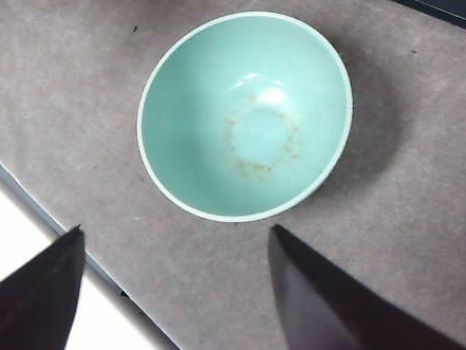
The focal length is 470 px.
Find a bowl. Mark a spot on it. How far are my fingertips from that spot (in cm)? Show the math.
Where the fingertips would meet: pixel (178, 242), depth ≈ 12.3 cm
Bowl: pixel (244, 112), depth ≈ 31.6 cm
Ahead = object depth - fingertip depth = 31.6 - 12.3 = 19.3 cm
Right of the fingertips ≈ 4.6 cm
Down from the fingertips ≈ -4.0 cm
Straight-line distance = √(ahead² + right² + down²) = √(19.3² + 4.6² + (-4.0)²) = 20.2 cm
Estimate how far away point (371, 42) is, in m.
0.295
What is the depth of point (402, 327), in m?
0.076
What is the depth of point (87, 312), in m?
0.321
